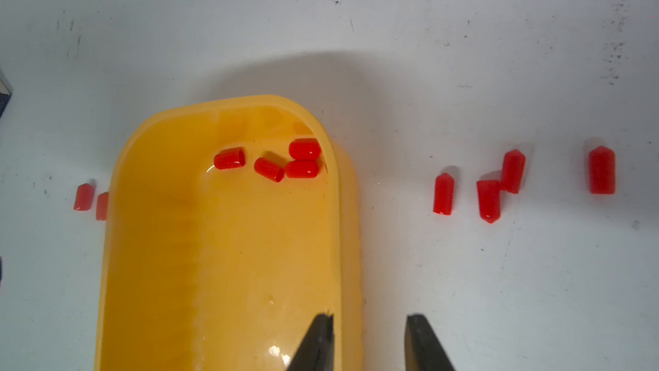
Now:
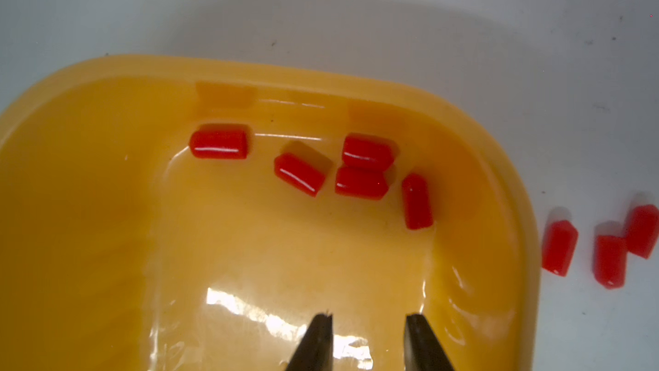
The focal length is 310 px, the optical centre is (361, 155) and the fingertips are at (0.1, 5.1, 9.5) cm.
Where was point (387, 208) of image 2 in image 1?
[322, 183]
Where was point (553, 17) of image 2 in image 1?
[418, 36]
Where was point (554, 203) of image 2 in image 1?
[445, 163]
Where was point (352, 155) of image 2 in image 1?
[297, 152]
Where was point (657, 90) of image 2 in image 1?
[509, 62]
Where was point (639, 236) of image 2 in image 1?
[509, 177]
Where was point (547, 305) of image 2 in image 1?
[448, 245]
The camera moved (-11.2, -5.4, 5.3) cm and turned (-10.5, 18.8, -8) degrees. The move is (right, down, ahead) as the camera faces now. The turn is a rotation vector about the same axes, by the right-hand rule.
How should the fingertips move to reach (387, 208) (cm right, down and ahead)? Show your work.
In image 1: (322, 183)
Lens distortion: small
Without the rotation = (322, 183) rotated by (10.5, -18.8, 8) degrees = (210, 112)
Parallax in x = 210 - 387 = -177 px
Pixels from centre = 210 - 361 = -151 px
Depth = (focal length * move right - pixels from centre * move ahead) / parallax = (310 * (-11.2) - (-151) * 5.3) / (-177) = (-3472 - (-800.3)) / (-177) = -2671.7 / (-177) = 15.1 cm
Right of the camera: about 1.3 cm
Down from the camera: about 2.4 cm
From the fingertips = (right, down, depth) - fingertips = (1.3, 2.4, 15.1) - (0.1, 5.1, 9.5) = (1.2, -2.7, 5.6) cm
Between the fingers? no
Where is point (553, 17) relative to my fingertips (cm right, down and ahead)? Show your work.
In image 1: (418, 36)
Lens distortion: small
Without the rotation = (418, 36) rotated by (10.5, -18.8, 8) degrees = (337, -30)
Parallax in x = 337 - 553 = -216 px
Pixels from centre = 337 - 361 = -24 px
Depth = (focal length * move right - pixels from centre * move ahead) / parallax = (310 * (-11.2) - (-24) * 5.3) / (-216) = (-3472 - (-127.2)) / (-216) = -3344.8 / (-216) = 15.5 cm
Right of the camera: about 9.6 cm
Down from the camera: about -6.4 cm
From the fingertips = (right, down, depth) - fingertips = (9.6, -6.4, 15.5) - (0.1, 5.1, 9.5) = (9.5, -11.5, 6.0) cm
Between the fingers? no
